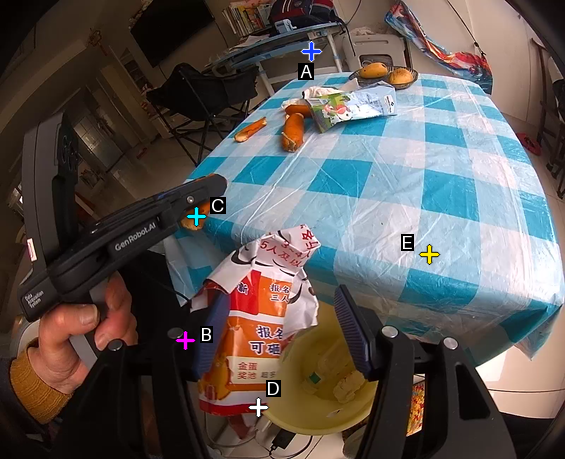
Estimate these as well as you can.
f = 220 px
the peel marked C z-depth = 17 cm
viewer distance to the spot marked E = 13 cm
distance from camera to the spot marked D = 9 cm
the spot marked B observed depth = 7 cm
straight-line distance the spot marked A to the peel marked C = 161 cm
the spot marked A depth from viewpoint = 109 cm
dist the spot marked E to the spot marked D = 14 cm
